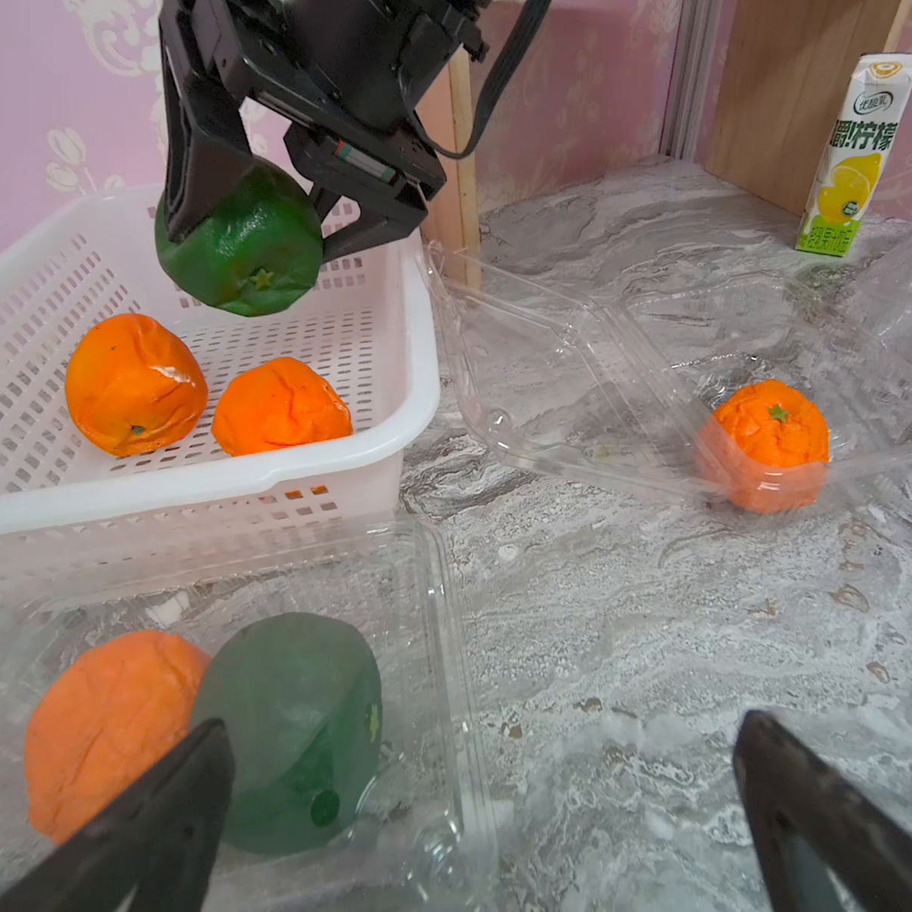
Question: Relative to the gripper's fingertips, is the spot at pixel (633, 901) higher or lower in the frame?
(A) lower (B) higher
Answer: (A)

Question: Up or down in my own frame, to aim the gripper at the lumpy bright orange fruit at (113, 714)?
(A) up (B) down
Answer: (B)

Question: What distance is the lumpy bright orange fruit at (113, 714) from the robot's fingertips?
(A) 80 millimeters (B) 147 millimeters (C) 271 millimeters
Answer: (B)

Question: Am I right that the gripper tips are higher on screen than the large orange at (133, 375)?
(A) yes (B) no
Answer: (B)

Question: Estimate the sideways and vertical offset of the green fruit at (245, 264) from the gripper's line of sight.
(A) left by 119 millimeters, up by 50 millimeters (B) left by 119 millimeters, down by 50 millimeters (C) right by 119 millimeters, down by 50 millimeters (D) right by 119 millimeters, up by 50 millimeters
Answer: (A)

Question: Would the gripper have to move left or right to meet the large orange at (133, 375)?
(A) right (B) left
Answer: (B)

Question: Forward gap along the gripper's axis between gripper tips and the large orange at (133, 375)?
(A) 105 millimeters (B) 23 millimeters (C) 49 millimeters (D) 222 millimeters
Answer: (D)

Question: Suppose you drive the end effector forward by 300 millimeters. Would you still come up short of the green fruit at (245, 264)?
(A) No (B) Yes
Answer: (A)

